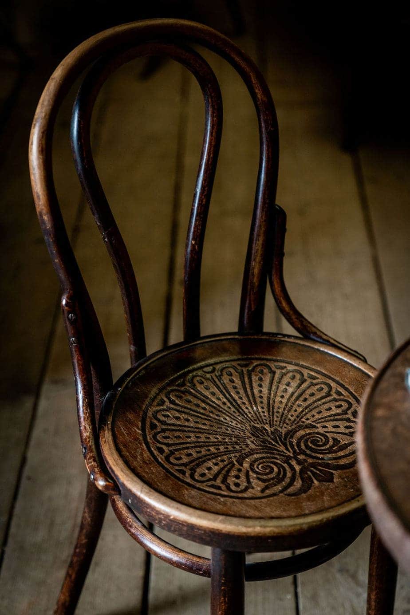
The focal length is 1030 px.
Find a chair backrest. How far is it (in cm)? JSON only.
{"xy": [91, 184], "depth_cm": 145.4}
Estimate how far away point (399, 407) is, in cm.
108.5
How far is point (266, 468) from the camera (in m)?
1.358
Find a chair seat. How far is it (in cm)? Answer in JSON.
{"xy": [240, 441], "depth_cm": 141.5}
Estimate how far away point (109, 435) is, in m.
1.395
